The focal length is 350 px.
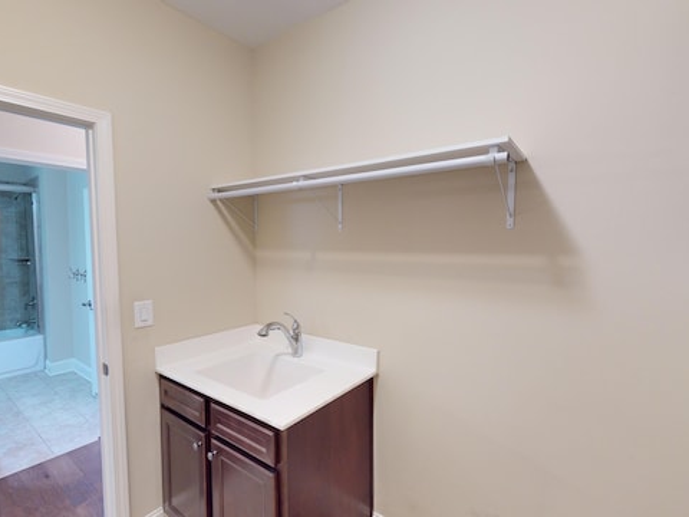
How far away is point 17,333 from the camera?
430 cm

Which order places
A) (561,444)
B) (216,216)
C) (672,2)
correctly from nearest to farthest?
(672,2), (561,444), (216,216)

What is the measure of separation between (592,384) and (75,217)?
4830 millimetres

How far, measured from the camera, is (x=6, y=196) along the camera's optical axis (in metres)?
4.32

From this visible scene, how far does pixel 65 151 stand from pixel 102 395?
5.90 feet

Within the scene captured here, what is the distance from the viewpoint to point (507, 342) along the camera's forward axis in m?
1.38

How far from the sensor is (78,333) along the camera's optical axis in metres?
4.18

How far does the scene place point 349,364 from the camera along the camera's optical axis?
6.00 ft

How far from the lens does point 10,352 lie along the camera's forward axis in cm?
409

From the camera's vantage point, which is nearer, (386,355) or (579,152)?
(579,152)

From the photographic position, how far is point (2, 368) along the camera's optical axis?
4.02 m

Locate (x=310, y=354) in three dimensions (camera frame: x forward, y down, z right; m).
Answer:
(1.98, 0.53, -0.18)

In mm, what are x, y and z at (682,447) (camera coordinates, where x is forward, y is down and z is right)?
(1061, 592, 1063)

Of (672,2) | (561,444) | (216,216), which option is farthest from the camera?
(216,216)

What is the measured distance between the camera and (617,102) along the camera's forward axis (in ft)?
3.70

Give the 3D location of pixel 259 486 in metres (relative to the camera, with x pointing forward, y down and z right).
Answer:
(1.37, 0.86, -0.32)

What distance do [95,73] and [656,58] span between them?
2151 mm

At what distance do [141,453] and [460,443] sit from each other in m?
1.54

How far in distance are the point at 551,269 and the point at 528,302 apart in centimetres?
15

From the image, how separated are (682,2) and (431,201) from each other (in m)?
0.98

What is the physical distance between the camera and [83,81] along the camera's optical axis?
159cm

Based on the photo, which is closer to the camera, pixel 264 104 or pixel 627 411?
pixel 627 411
